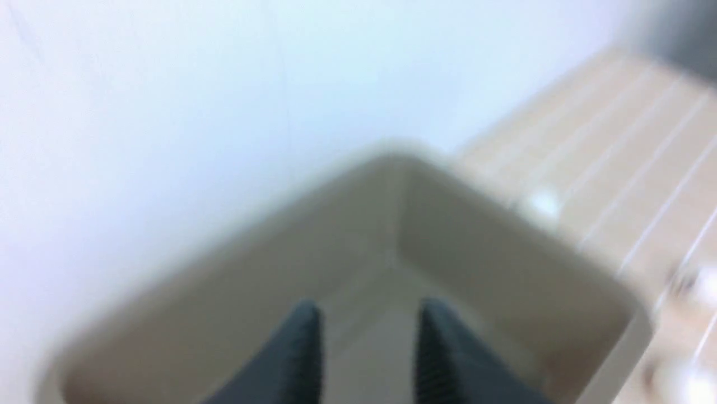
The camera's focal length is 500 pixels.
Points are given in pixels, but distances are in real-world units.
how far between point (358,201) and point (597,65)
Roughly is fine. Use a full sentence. The real-world distance between point (358,201) and point (597,65) is approximately 60 cm.
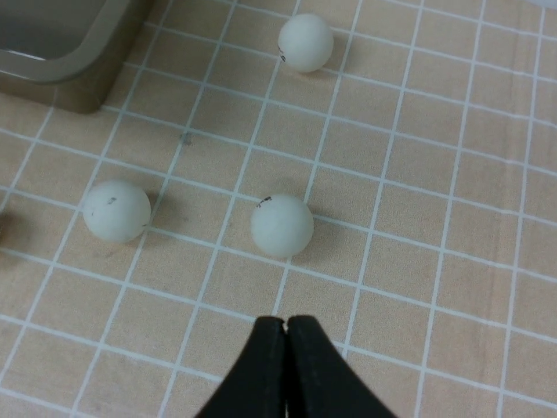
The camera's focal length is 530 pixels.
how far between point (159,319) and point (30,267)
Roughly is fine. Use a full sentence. The real-world distance between point (159,319) and point (30,267) is approximately 9 cm.
